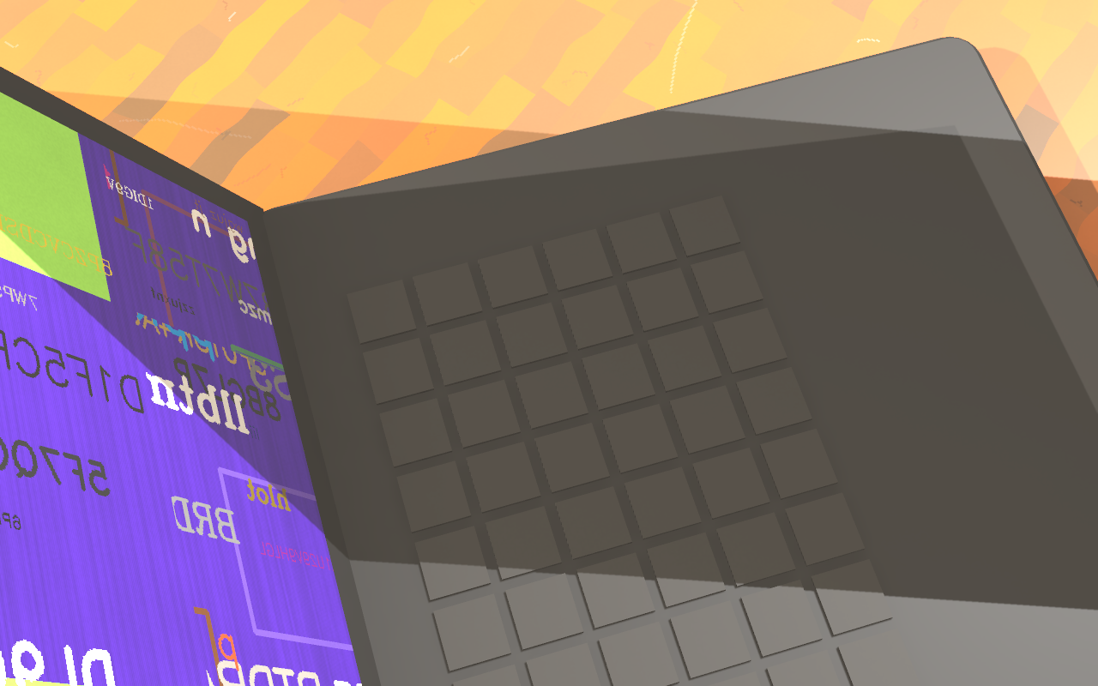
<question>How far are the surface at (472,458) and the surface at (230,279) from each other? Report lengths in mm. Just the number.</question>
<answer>80</answer>
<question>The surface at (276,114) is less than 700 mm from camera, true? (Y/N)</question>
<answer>Y</answer>
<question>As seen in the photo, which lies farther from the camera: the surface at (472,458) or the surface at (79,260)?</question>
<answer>surface at (472,458)</answer>
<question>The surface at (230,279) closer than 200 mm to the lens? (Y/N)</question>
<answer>N</answer>
